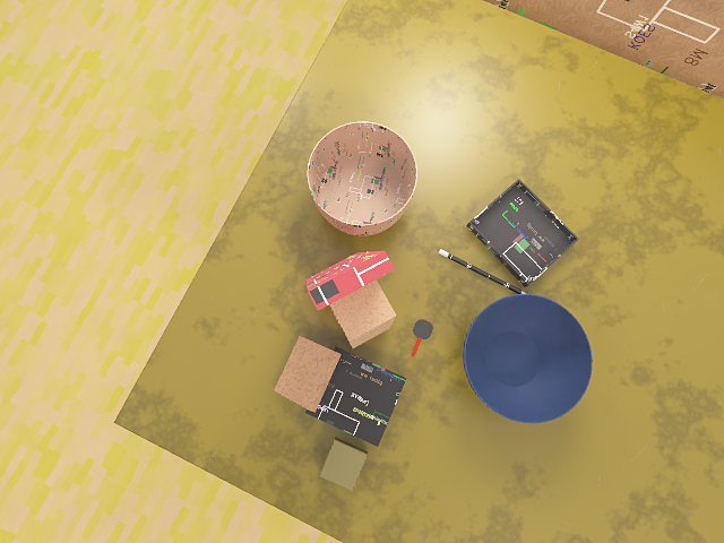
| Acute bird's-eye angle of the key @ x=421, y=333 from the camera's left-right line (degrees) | 66 |
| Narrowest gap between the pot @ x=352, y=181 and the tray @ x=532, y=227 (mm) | 92 |
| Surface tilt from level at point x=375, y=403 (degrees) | 0 |
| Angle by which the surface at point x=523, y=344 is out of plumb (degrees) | 90 |
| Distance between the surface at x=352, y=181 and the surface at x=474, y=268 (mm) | 225 |
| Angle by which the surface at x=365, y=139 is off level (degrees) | 84 |
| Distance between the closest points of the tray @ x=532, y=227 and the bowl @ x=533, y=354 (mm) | 38 |
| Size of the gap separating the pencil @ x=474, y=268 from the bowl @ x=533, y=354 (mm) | 35 |
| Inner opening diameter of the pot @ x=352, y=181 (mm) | 147 |
